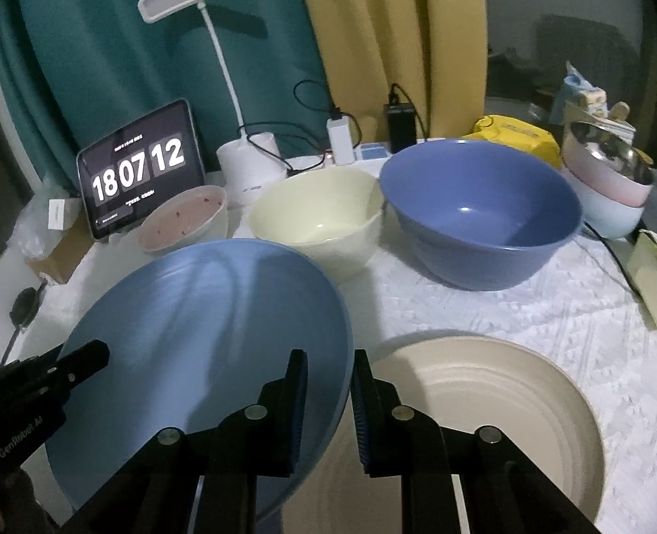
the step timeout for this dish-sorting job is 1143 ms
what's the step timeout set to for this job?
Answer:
1143 ms
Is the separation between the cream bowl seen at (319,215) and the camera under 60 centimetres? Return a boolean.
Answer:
True
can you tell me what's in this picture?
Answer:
a robot gripper is over a table with a white cloth, holding plates and bowls, with a digital clock display and curtains behind.
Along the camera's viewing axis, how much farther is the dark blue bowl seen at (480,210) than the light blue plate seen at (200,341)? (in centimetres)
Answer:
8.0 centimetres
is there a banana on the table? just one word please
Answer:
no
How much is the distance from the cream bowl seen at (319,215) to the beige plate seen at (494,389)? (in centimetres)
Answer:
22.6 centimetres
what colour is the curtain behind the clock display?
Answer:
dark teal
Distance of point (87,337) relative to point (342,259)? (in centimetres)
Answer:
19.8 centimetres
